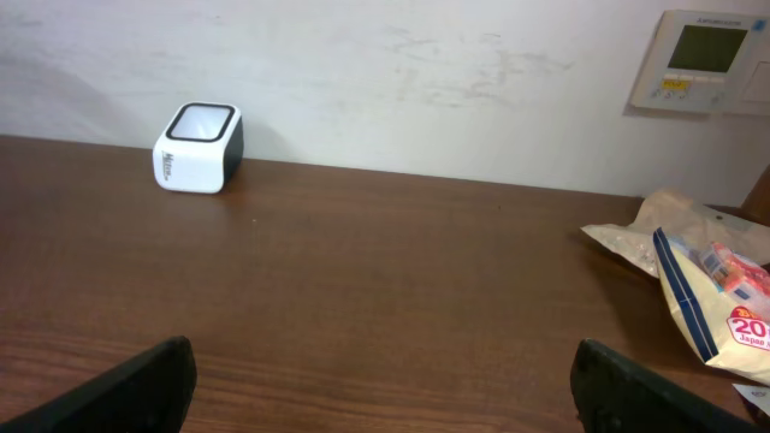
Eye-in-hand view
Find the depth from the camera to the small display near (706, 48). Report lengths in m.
Roughly 0.498 m.

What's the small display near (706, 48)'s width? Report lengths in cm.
My estimate is 5.2 cm.

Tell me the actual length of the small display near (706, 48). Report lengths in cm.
Approximately 7.5 cm.

